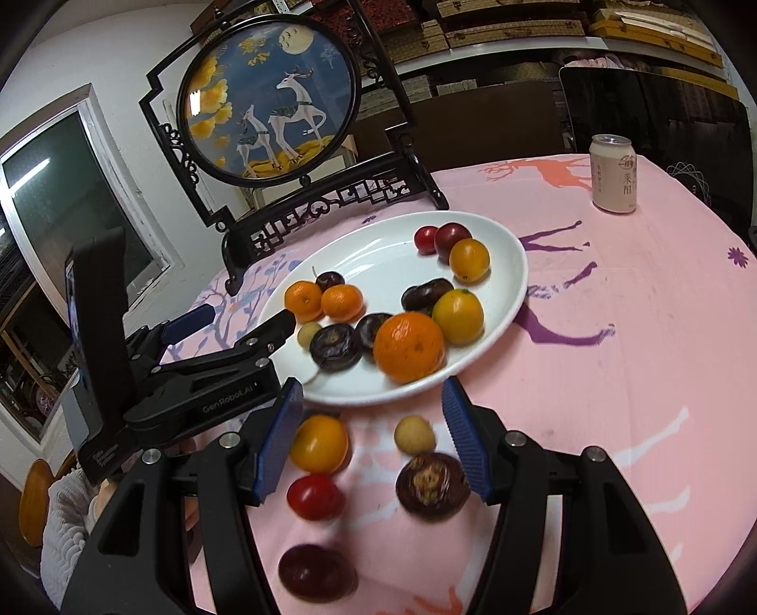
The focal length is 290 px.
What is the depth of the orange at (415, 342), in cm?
18.1
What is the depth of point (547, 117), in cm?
72.4
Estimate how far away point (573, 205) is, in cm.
29.0
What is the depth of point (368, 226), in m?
0.359
